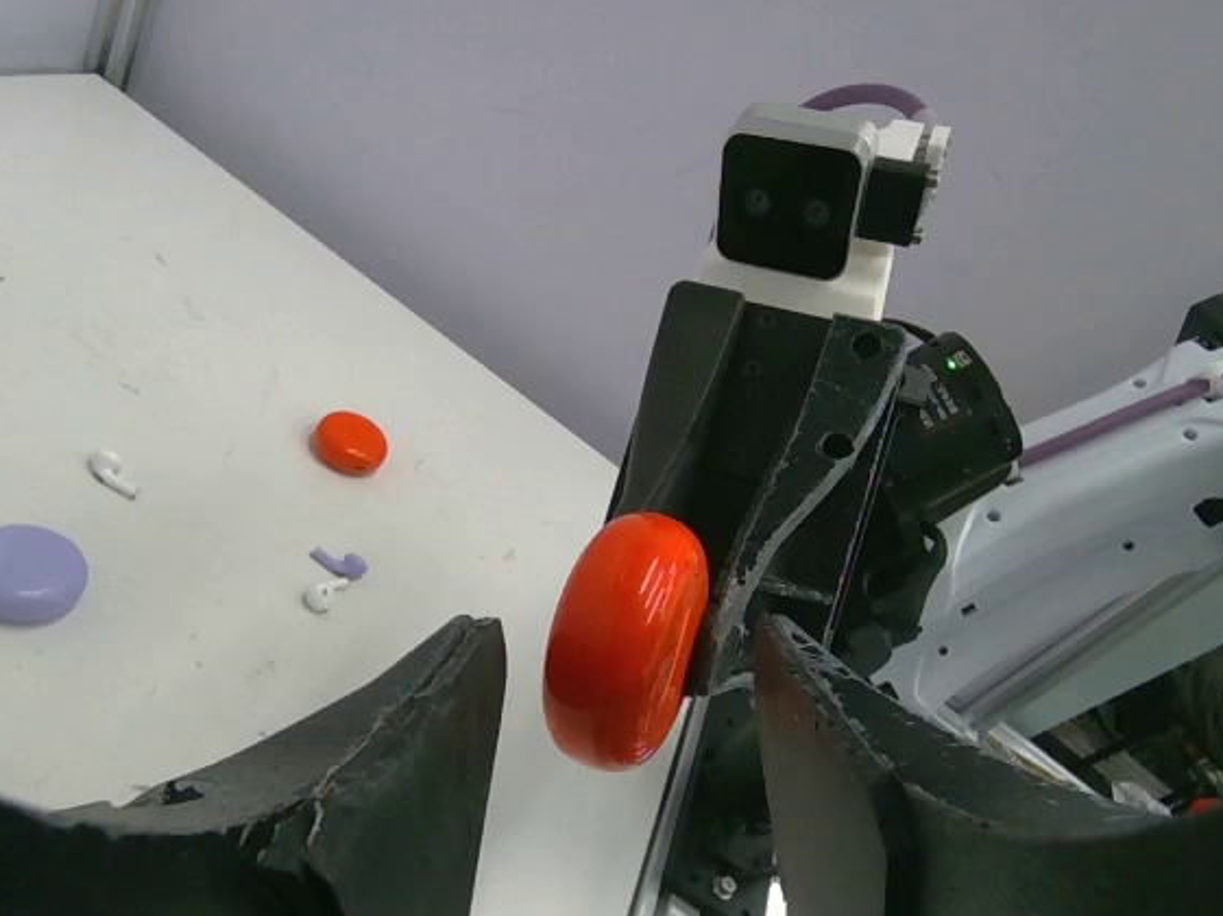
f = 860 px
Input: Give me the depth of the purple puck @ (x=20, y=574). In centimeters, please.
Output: The camera is 38.0 cm from the purple puck @ (x=20, y=574).
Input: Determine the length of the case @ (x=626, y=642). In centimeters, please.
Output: That's around 4.7 cm.
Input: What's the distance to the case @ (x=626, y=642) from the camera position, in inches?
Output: 5.7 in.
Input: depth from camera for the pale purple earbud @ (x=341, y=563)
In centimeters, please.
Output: Depth: 51.3 cm.
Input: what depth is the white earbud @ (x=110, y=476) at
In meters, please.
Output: Somewhere near 0.458 m.
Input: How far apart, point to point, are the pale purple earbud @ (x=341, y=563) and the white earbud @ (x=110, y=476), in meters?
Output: Just about 0.131 m.
